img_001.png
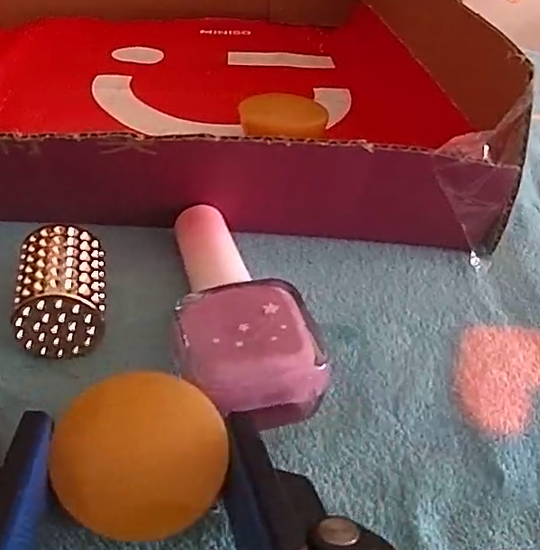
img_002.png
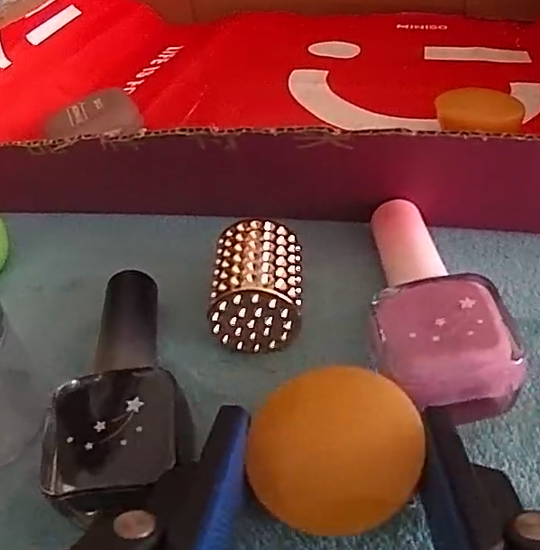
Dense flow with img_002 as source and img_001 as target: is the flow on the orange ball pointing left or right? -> Left
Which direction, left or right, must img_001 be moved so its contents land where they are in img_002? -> Right
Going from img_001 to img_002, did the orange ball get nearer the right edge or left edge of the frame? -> Right edge
